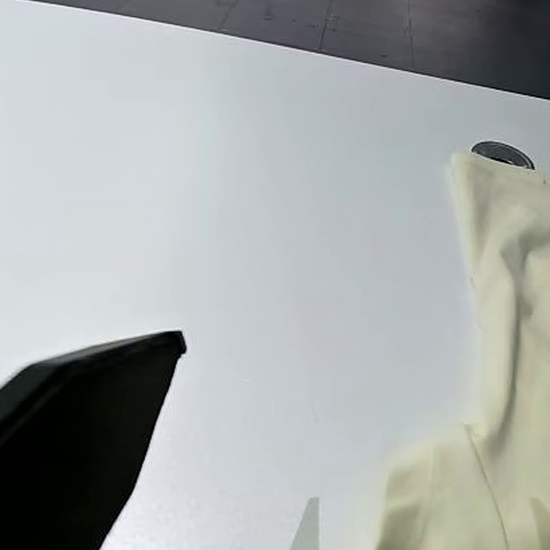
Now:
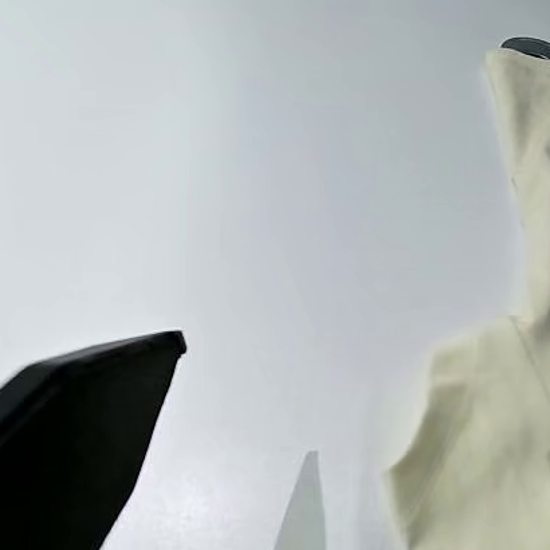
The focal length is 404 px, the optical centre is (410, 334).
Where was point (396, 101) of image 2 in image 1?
[364, 199]
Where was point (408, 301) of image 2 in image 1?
[366, 409]
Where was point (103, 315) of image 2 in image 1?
hidden
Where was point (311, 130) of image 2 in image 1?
[281, 227]
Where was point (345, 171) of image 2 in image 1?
[311, 269]
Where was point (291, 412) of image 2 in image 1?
[240, 539]
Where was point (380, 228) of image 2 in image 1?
[342, 331]
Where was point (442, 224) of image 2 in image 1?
[402, 327]
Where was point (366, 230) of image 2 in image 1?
[329, 332]
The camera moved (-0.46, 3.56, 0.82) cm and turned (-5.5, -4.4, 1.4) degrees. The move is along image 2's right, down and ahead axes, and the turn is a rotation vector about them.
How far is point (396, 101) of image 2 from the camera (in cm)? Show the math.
Match in image 1: (364, 199)
Lens distortion: small
Corrected for the turn = (364, 199) rotated by (5.5, 4.4, -1.4) degrees = (390, 156)
Disparity in y = 156 − 101 = 55 px
Pixels from centre = 156 − 334 = -178 px
Depth = (focal length × move down − pixels from centre × move ahead) / disparity = (404 × 3.56 − (-178) × 0.82) / 55 = (1438.24 − (-145.96)) / 55 = 1584.2 / 55 = 28.8 cm
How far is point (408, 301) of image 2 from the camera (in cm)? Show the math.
Match in image 1: (366, 409)
Lens distortion: small
Corrected for the turn = (366, 409) rotated by (5.5, 4.4, -1.4) degrees = (399, 370)
Disparity in y = 370 − 301 = 69 px
Pixels from centre = 370 − 334 = 36 px
Depth = (focal length × move down − pixels from centre × move ahead) / disparity = (404 × 3.56 − 36 × 0.82) / 69 = (1438.24 − 29.52) / 69 = 1408.72 / 69 = 20.4 cm
